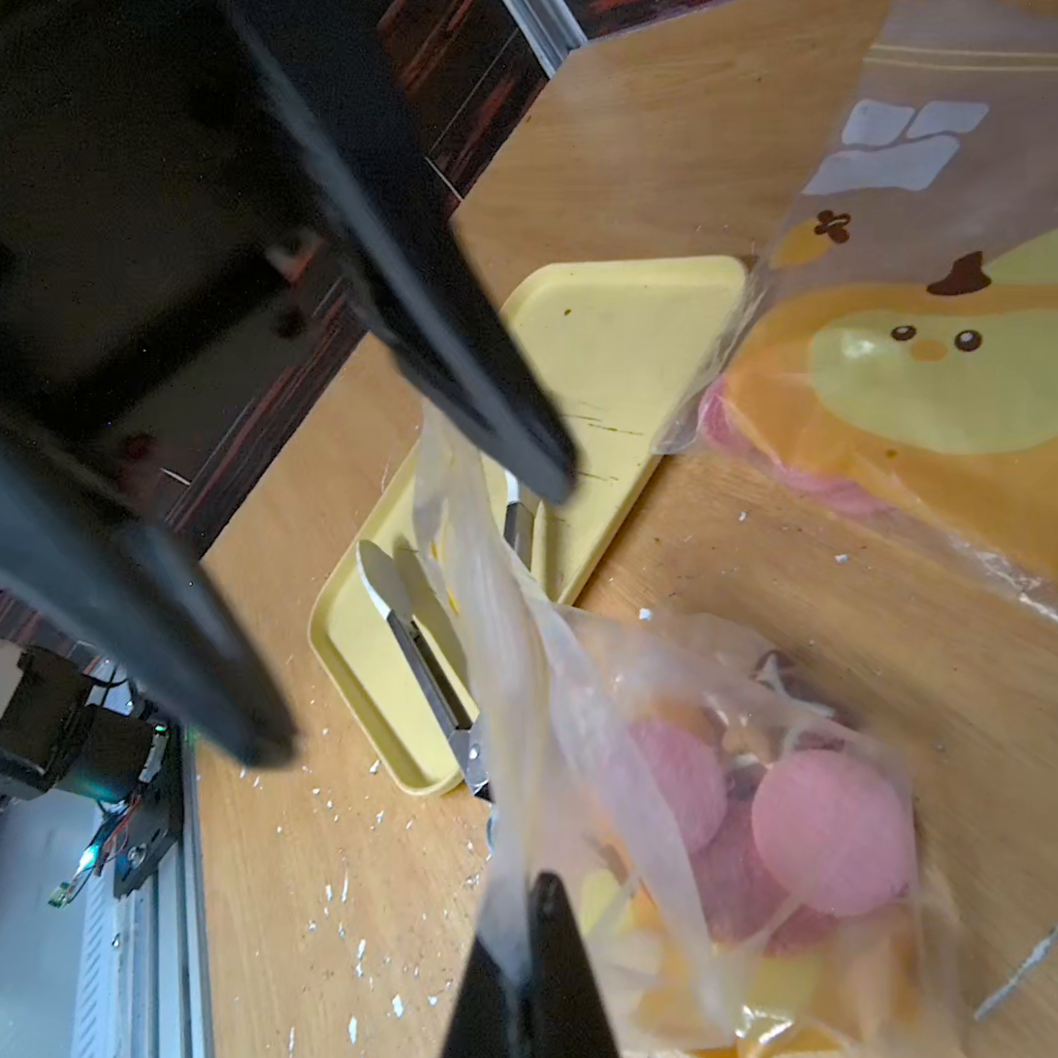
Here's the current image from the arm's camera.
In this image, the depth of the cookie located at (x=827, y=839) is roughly 18cm.
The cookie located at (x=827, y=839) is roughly 4cm across.
